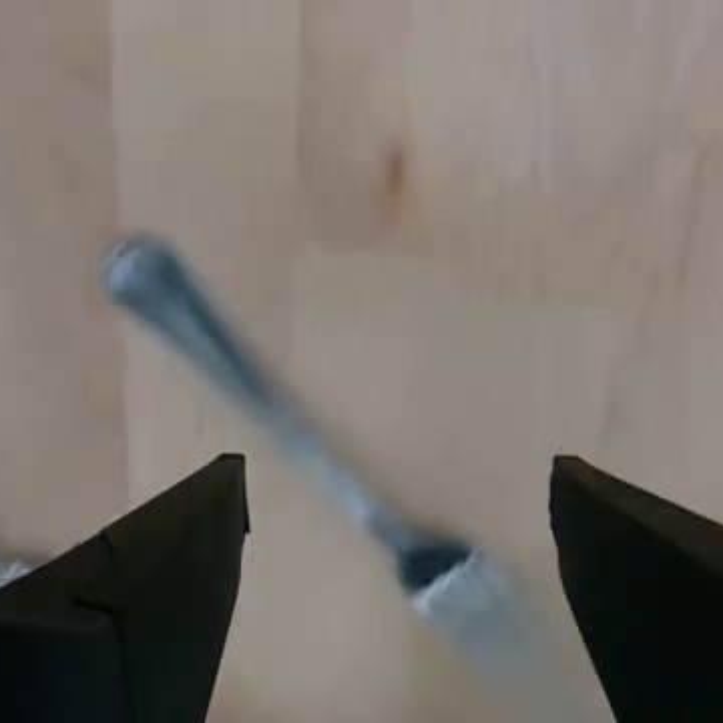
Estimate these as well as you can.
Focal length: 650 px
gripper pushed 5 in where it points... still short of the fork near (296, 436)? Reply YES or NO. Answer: NO.
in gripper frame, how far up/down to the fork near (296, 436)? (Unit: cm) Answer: For the arm to point straight at the fork near (296, 436), its up/down shift in the gripper's own frame is 2.8 cm down.
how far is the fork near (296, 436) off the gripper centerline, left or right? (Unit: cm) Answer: The TCP must translate sideways to align with the fork near (296, 436), by 2.4 cm to the left.
